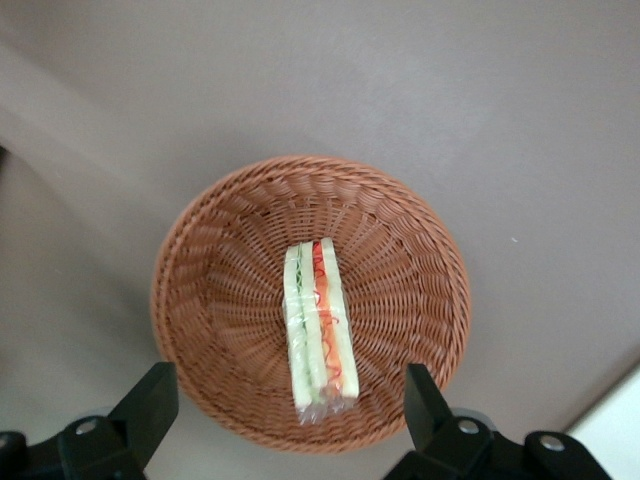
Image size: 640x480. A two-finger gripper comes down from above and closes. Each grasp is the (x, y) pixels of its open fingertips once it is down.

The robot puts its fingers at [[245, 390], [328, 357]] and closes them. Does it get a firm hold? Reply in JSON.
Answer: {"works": false, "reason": "slips"}

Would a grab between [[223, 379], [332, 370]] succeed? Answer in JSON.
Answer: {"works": false, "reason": "finger_hits_object"}

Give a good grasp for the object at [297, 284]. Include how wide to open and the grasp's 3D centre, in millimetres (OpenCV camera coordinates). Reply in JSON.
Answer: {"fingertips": [[274, 369], [374, 357]], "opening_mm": 80, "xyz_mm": [1, 94, 308]}

